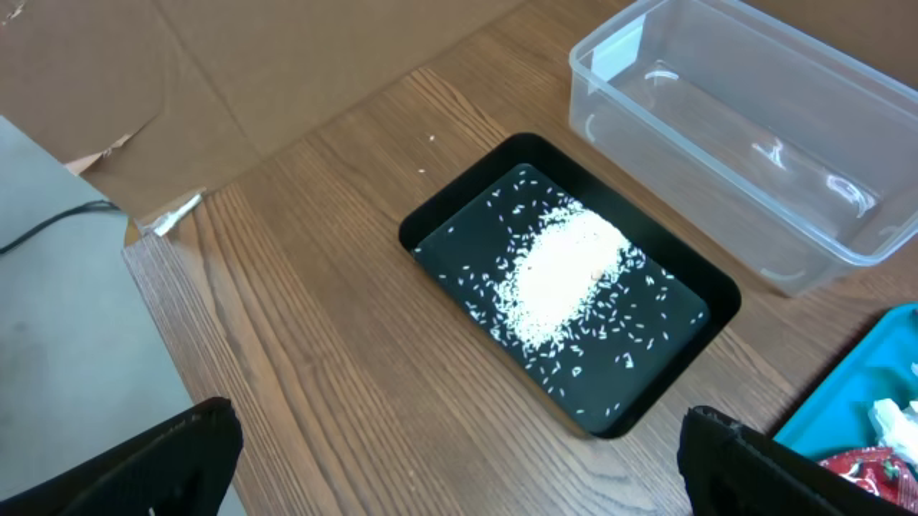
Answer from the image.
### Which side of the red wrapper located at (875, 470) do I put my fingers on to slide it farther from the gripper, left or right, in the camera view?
Left.

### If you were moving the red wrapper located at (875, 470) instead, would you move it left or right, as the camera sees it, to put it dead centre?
Left.

